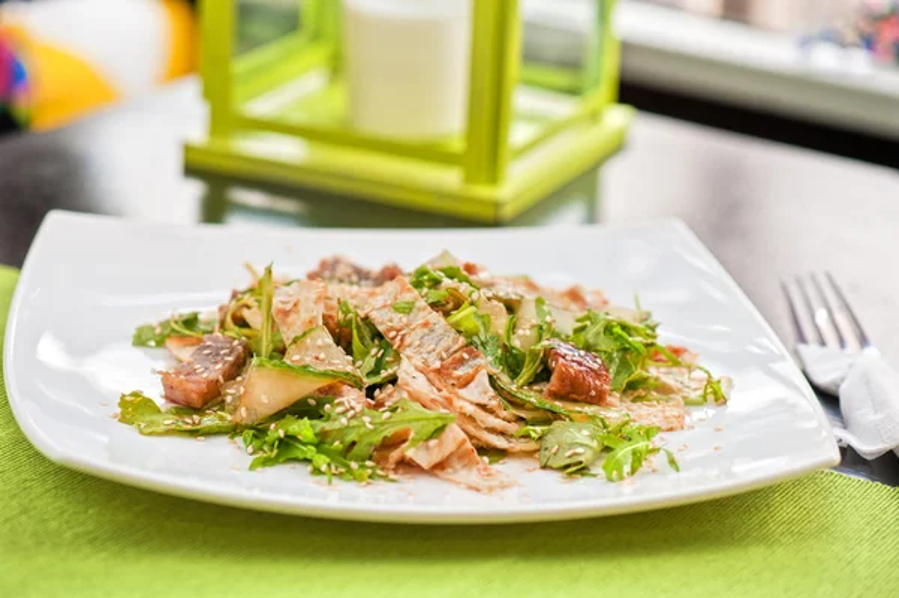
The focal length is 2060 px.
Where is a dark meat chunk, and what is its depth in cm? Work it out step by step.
Pixel: (352, 273)
Edges: (310, 272), (402, 273)
Size in pixels = sqrt((402 - 310)**2 + (273 - 272)**2) = 92 px
Actual size ~ 3.2 cm
Depth = focal length * actual size / size in pixels = 2060 * 3.2 / 92 = 71.7 cm
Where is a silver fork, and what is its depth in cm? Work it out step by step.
Pixel: (824, 315)
Edges: (781, 281), (875, 352)
Size in pixels = sqrt((875 - 781)**2 + (352 - 281)**2) = 118 px
Actual size ~ 4.4 cm
Depth = focal length * actual size / size in pixels = 2060 * 4.4 / 118 = 76.8 cm
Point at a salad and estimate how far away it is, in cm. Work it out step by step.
Pixel: (424, 373)
Edges: (123, 396), (730, 382)
Size in pixels = sqrt((730 - 123)**2 + (396 - 382)**2) = 607 px
Actual size ~ 19.1 cm
Depth = focal length * actual size / size in pixels = 2060 * 19.1 / 607 = 64.8 cm
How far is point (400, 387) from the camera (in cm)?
63.5
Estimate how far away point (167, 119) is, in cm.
98.6
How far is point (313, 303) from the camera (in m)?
0.663
